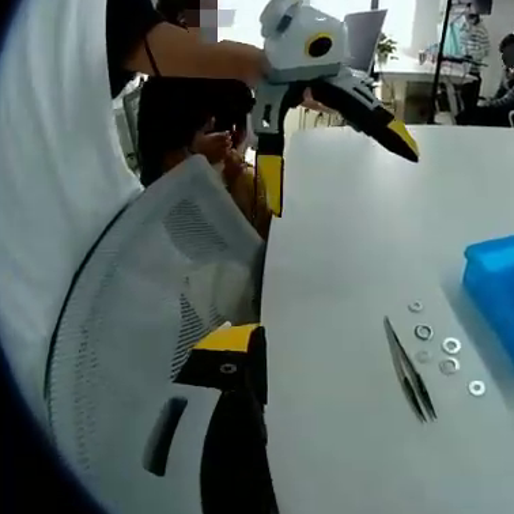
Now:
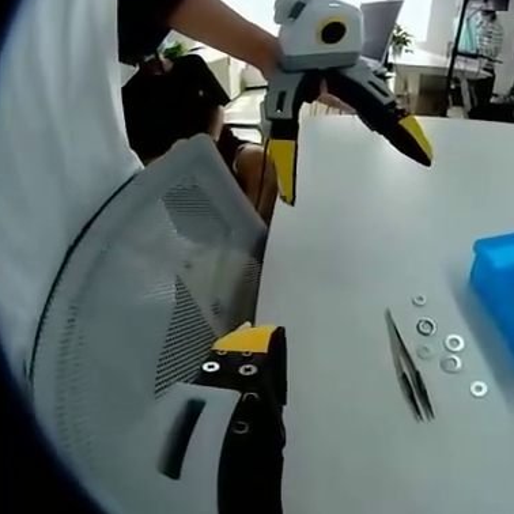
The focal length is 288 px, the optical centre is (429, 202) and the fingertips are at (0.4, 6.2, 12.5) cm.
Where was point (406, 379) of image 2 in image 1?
[407, 382]
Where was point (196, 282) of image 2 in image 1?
[197, 297]
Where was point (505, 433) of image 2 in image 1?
[505, 431]
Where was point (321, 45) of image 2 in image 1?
[308, 58]
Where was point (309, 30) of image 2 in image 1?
[296, 44]
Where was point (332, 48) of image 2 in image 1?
[318, 60]
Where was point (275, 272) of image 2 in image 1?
[274, 287]
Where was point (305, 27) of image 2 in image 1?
[292, 41]
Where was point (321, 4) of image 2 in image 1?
[308, 18]
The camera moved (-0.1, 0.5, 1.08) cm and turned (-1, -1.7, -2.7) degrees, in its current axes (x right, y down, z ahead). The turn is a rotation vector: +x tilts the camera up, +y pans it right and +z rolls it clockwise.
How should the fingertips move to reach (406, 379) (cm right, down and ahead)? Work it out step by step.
In image 1: (407, 382)
Lens distortion: too large to triangulate
Depth ≈ 21.7 cm
Right of the camera ≈ -2.0 cm
Down from the camera ≈ 15.5 cm
From the fingertips = (right, down, depth) − fingertips = (-2.0, 15.5, 21.7) − (0.4, 6.2, 12.5) = (-2.4, 9.3, 9.2) cm
Is that point where the fingertips would close? no
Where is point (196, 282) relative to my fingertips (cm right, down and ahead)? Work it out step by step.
In image 1: (197, 297)
Lens distortion: too large to triangulate
Depth ≈ 21.0 cm
Right of the camera ≈ -23.4 cm
Down from the camera ≈ 8.0 cm
From the fingertips = (right, down, depth) − fingertips = (-23.4, 8.0, 21.0) − (0.4, 6.2, 12.5) = (-23.8, 1.8, 8.5) cm
Is that point where the fingertips would close? no
